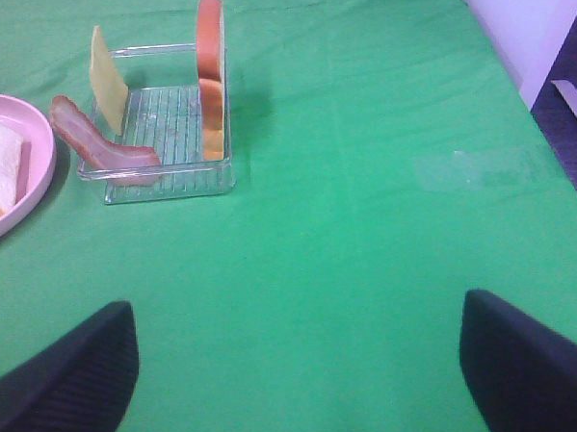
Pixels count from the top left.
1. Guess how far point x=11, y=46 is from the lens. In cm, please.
61.4 centimeters
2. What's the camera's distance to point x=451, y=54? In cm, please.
59.0 centimeters
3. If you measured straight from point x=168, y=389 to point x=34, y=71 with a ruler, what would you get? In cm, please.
43.6 centimeters
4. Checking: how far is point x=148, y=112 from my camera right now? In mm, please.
533 millimeters
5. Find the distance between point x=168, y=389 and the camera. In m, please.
0.346 meters
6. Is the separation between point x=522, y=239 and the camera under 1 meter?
yes
